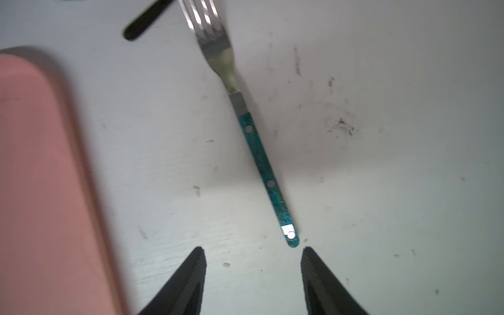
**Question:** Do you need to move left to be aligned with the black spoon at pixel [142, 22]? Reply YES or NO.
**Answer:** YES

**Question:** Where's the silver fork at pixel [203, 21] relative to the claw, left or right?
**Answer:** left

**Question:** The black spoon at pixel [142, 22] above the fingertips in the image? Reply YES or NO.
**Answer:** YES

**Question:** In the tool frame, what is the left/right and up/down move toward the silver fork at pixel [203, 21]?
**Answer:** 4.2 cm left / 11.5 cm up

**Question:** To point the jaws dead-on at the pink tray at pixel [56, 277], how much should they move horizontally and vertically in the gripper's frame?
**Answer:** 16.7 cm left / 6.4 cm down

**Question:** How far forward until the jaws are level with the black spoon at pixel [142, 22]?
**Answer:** about 10.7 cm

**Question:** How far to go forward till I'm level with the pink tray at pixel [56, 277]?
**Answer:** about 2.7 cm

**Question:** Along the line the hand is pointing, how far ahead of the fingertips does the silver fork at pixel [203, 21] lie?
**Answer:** about 11.2 cm

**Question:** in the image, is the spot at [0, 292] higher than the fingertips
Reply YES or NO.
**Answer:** NO

